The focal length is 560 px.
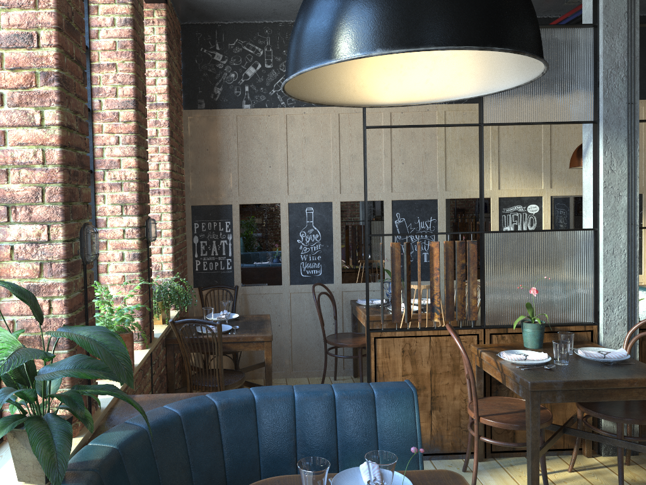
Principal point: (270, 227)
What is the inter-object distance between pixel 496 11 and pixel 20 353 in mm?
1258

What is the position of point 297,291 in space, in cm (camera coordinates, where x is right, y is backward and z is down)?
(26, -520, 59)

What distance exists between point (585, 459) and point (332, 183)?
2.87 meters

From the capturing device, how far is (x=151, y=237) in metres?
3.27

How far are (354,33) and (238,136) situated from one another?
167 inches

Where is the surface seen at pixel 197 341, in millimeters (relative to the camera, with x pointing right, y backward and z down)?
(-501, -3860, 785)

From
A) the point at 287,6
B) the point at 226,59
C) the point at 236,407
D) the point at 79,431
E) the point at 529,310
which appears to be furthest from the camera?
the point at 226,59

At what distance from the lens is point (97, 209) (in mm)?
3132

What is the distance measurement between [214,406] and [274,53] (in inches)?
146

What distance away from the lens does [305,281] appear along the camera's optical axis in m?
5.20

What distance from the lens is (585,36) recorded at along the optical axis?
344cm

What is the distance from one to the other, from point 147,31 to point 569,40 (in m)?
2.95

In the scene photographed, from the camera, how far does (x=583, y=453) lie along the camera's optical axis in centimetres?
348

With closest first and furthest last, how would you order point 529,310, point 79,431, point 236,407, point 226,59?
point 79,431 → point 236,407 → point 529,310 → point 226,59

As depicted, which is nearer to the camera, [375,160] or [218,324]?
[218,324]

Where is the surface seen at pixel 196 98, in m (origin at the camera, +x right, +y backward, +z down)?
(-0.68, -5.13, -1.19)

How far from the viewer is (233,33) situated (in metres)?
5.12

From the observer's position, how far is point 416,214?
17.1 feet

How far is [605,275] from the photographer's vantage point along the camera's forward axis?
3.43m

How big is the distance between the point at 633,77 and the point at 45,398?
3.64m

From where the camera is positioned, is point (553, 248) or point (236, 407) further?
point (553, 248)

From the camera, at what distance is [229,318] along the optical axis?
446 cm

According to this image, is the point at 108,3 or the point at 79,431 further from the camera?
the point at 108,3
